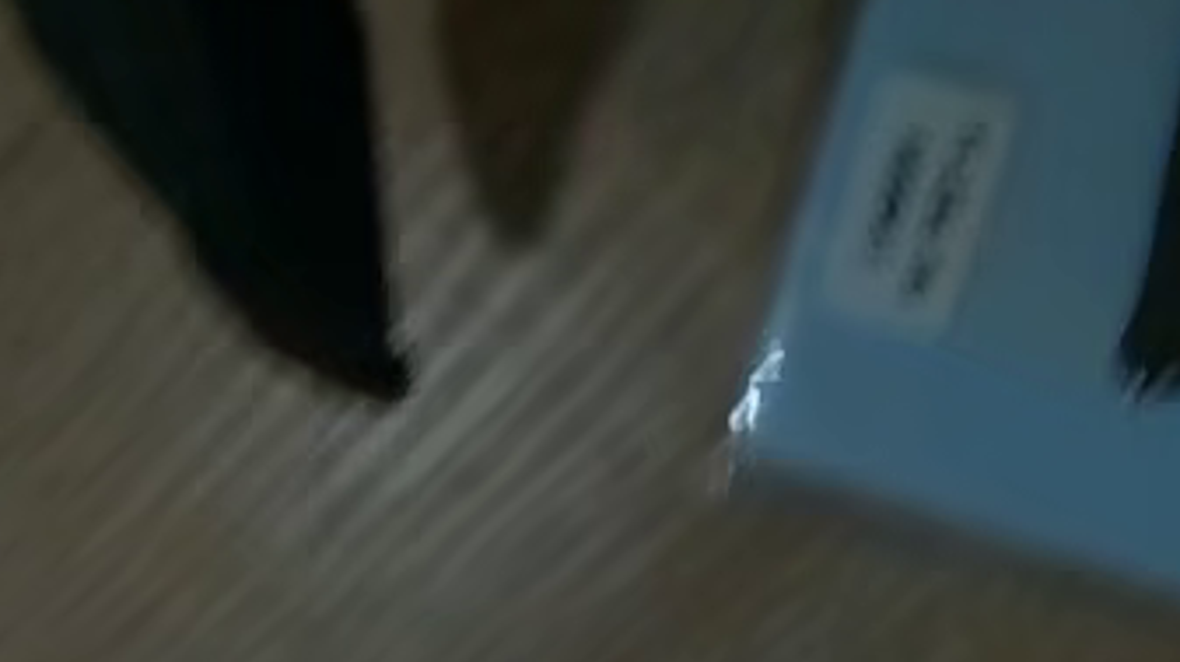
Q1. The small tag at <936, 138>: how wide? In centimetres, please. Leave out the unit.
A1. 1.2

